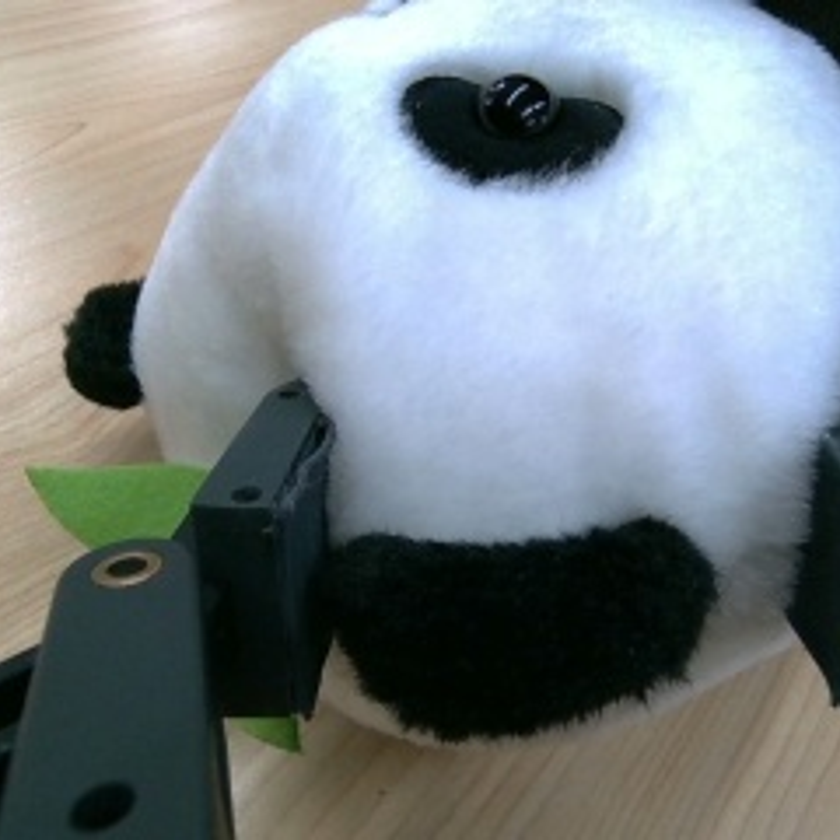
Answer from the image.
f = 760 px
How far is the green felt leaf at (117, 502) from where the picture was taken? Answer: 13.1 centimeters.
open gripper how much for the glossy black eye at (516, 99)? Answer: 1.0 centimeters.
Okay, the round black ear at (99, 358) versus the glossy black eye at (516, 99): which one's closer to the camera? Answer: The glossy black eye.
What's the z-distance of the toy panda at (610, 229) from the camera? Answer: 9.5 centimeters.
